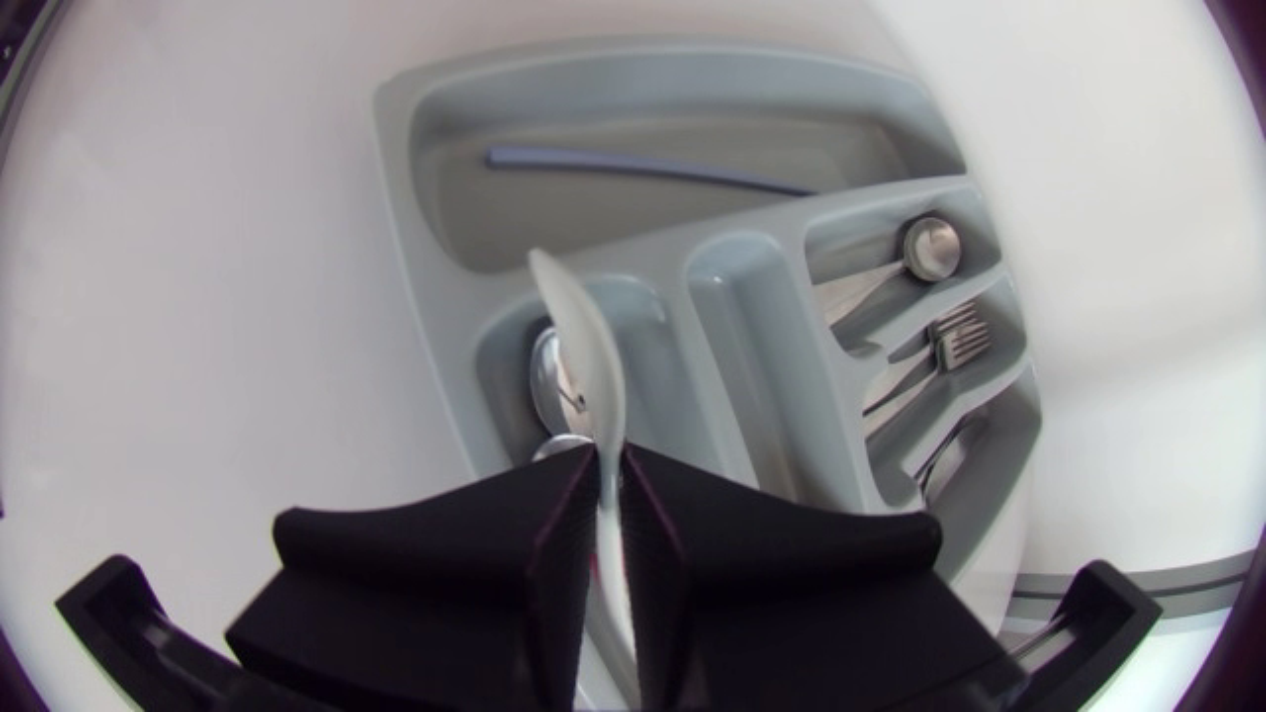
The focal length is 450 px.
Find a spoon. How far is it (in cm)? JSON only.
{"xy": [556, 394], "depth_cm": 13.6}
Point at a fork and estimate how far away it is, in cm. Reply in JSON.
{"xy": [964, 343], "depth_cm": 24.5}
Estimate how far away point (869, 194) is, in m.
0.170
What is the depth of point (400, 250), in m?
0.113
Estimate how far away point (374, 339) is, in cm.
13.5
